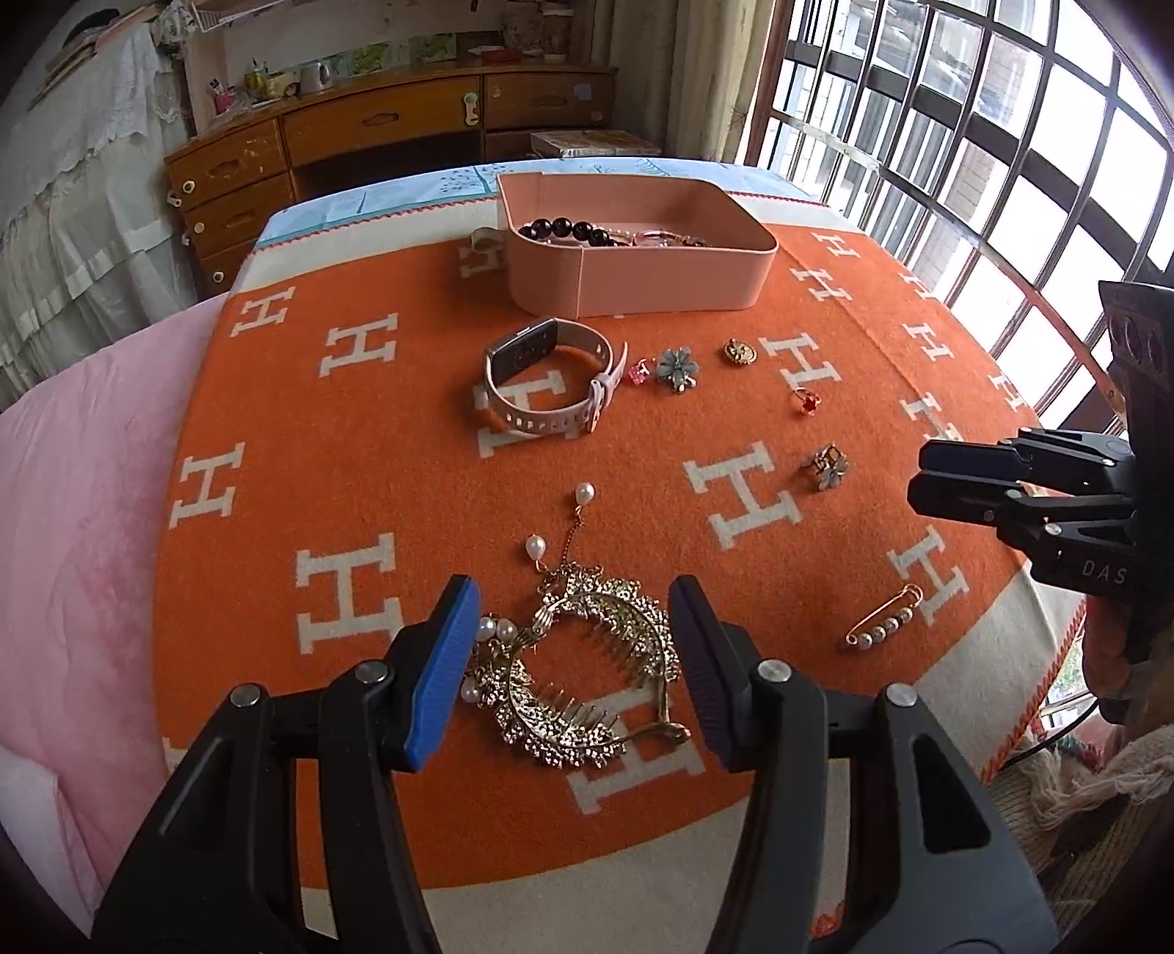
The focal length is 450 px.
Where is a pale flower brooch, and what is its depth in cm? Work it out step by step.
Location: (677, 369)
Opposite edges: (653, 370), (698, 370)
Size in pixels = 698 - 653 = 45 px
Real size ≈ 2.3 cm
Depth = focal length * real size / size in pixels = 450 * 2.3 / 45 = 23.0 cm
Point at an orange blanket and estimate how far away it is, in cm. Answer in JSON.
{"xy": [382, 514], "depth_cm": 17.7}
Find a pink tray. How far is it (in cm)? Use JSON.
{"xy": [639, 265], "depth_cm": 23.5}
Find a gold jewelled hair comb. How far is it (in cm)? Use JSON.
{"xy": [580, 683], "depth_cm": 14.5}
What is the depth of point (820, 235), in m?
0.38
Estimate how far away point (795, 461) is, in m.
0.21
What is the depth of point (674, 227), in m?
0.34
